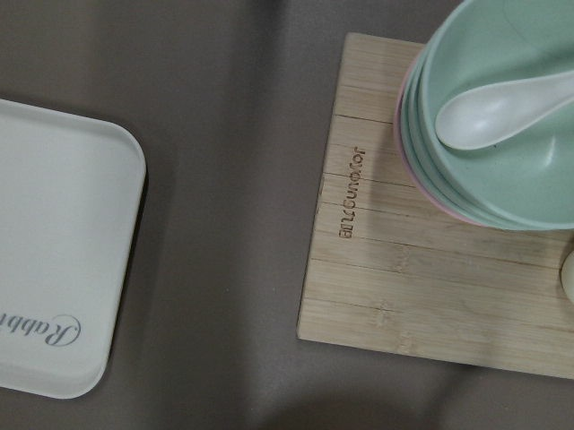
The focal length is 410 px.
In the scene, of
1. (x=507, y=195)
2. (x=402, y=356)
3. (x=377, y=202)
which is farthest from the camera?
(x=402, y=356)

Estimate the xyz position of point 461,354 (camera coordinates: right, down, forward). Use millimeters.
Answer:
(135, 110, 324)

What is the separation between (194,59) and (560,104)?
0.25 metres

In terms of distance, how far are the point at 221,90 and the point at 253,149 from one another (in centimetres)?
5.2

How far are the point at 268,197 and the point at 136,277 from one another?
0.410 feet

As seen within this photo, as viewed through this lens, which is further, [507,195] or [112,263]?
[112,263]

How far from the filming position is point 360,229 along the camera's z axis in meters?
0.32

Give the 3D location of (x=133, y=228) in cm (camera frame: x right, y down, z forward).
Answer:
(-12.3, 1.2, 32.9)

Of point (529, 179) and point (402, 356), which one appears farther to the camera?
point (402, 356)

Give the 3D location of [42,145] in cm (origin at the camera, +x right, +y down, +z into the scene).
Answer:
(-19.5, -5.4, 32.9)

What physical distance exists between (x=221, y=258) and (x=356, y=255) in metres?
0.11

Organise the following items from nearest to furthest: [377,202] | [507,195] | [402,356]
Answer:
[507,195], [377,202], [402,356]

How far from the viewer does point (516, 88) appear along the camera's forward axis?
23.7cm

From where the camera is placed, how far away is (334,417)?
13.43 inches

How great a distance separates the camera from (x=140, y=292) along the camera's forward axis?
0.34m

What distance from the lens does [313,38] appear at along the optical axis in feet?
1.06

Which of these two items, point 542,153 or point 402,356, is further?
point 402,356

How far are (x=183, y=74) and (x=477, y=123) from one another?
218 millimetres

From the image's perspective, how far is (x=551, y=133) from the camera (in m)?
0.25

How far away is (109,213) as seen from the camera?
0.33m

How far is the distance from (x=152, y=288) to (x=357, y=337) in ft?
0.55

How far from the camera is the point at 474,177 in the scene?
0.25m

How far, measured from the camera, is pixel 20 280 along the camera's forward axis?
33.5 centimetres
